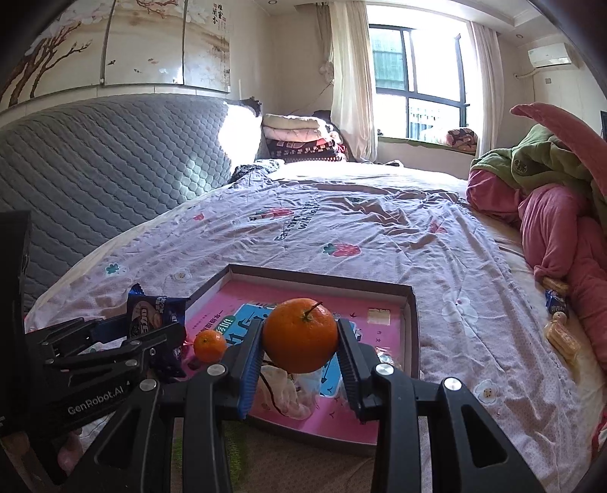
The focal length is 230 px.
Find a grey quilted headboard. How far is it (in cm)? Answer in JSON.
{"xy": [114, 159], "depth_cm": 56.9}
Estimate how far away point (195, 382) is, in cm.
6.8
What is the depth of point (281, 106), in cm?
229.9
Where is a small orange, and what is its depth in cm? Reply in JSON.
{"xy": [209, 345], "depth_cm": 23.3}
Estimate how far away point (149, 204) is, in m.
0.759
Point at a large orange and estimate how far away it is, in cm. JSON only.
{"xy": [300, 336], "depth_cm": 9.9}
